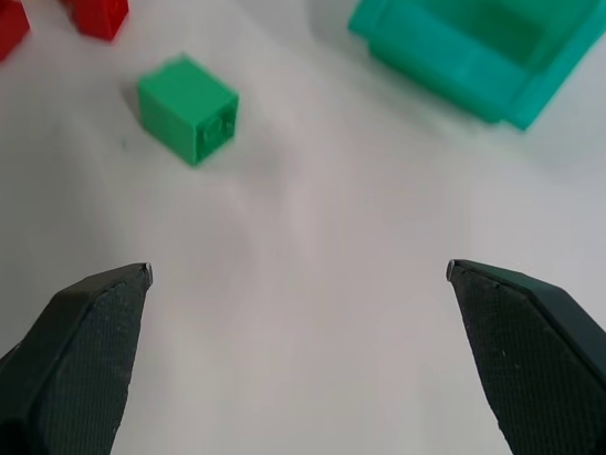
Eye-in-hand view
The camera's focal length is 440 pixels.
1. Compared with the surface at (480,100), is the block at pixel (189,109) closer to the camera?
yes
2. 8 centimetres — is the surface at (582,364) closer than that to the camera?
yes
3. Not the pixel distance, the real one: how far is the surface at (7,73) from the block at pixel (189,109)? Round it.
11 centimetres or so.
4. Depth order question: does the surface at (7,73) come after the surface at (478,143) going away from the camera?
no
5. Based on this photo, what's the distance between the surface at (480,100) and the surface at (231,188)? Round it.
Looks like 16 centimetres.
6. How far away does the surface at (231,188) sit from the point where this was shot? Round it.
Its depth is about 22 centimetres.
